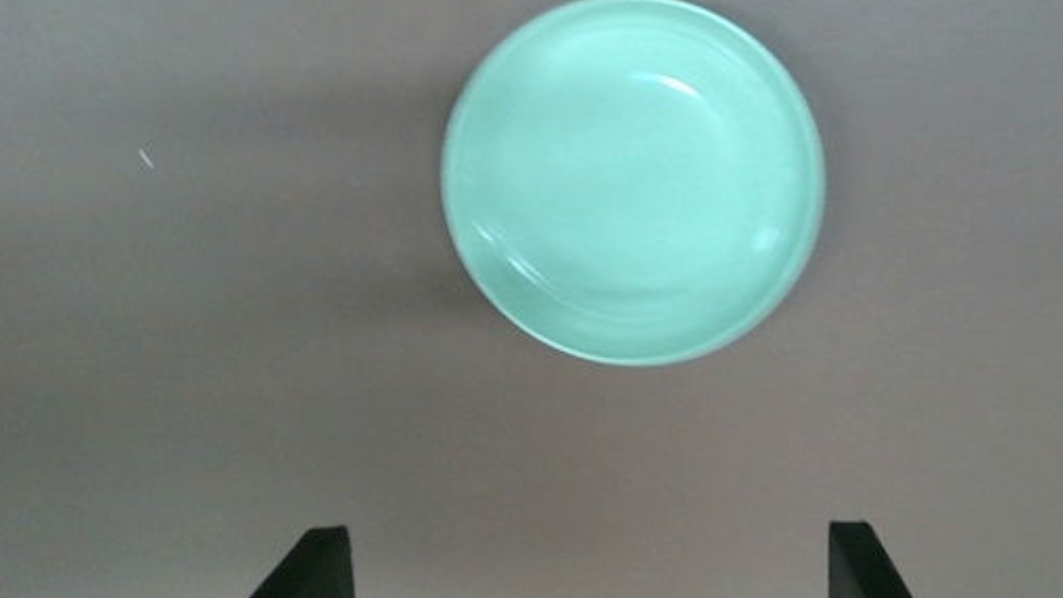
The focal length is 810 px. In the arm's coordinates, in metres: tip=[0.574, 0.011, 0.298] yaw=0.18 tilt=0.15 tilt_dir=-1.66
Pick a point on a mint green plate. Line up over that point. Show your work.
Mint green plate: at (631, 182)
Spot straight below the gripper: (639, 216)
Offset right in the image ≈ -0.004 m
Offset up in the image ≈ 0.019 m
Image right, in the arm's axes = (cos(yaw), sin(yaw)) = (cos(0.18), sin(0.18)) = (0.984, 0.179)
Image up, in the arm's axes = (-sin(yaw), cos(yaw)) = (-0.179, 0.984)
Move = offset right × image right + offset up × image up = -0.004 × (0.984, 0.179) + 0.019 × (-0.179, 0.984) = (-0.007, 0.018) m
Goal = tip + move = (0.574, 0.011) + (-0.007, 0.018) = (0.567, 0.029) m
Length of the move = √((-0.007)² + 0.018²) = 0.019 m
Lined up to begin with (within 0.02 m)? 0.019 < 0.02, so yes
